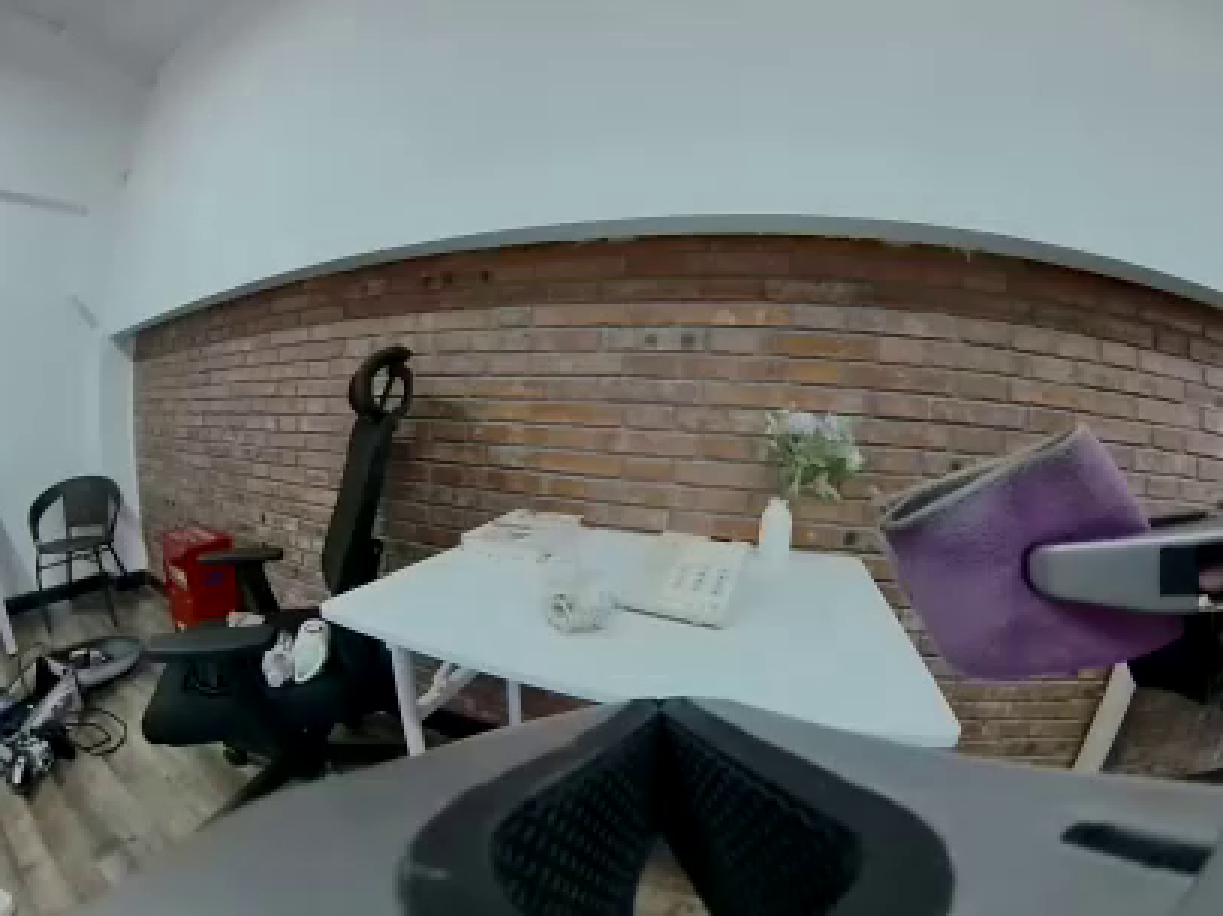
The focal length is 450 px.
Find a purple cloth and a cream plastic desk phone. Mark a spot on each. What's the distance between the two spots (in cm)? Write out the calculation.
Purple cloth: at (962, 531), depth: about 19.9 cm
Cream plastic desk phone: at (688, 577), depth: about 67.5 cm
Offset across the image: about 15.6 cm
Depth offset = 67.5 - 19.9 = 47.6 cm
Straight-line distance = sqrt(offset across the image^2 + depth offset^2) = sqrt(15.6^2 + 47.6^2) = 50.1 cm
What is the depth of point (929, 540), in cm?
21.1
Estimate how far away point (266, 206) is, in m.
1.100
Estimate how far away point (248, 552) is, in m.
1.056
